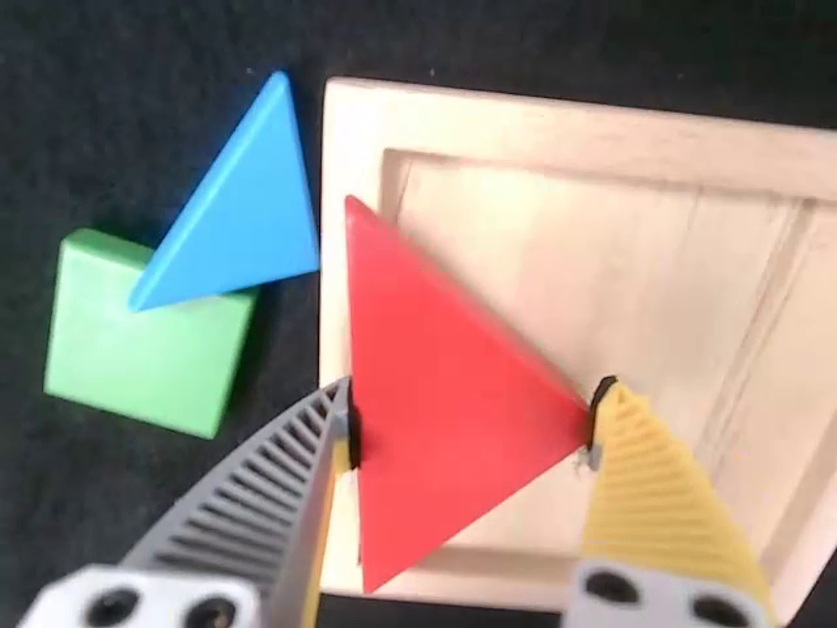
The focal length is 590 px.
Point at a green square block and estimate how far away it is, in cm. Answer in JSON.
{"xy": [144, 334], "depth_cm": 11.0}
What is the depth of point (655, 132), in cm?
10.0
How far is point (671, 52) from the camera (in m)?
0.098
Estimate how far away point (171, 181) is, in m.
0.108
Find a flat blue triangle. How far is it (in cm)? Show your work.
Location: (242, 209)
Edge pixels: (198, 185), (318, 264)
Apparent span = √((318 - 198)² + (264 - 185)²) = 144 px
Real span ≈ 2.4 cm
Depth = focal length × real span / apparent span = 590 × 2.4 / 144 = 9.8 cm
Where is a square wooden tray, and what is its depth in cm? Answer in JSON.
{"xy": [589, 131], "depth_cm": 9.9}
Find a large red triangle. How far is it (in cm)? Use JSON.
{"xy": [432, 393], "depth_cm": 10.9}
